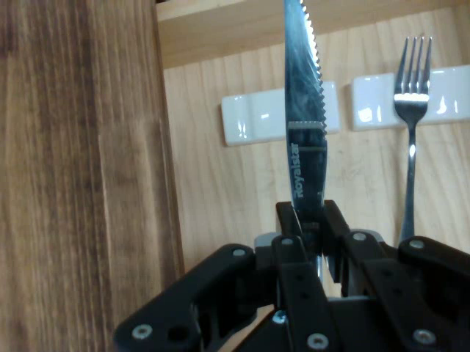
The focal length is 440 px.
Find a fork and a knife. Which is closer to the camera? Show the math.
Fork: pixel (412, 83), depth ≈ 36.6 cm
Knife: pixel (305, 125), depth ≈ 17.9 cm
Compare the depths: 17.9 < 36.6
Answer: knife
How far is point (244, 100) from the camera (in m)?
0.40
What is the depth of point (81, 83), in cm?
33.5
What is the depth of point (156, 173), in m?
0.31
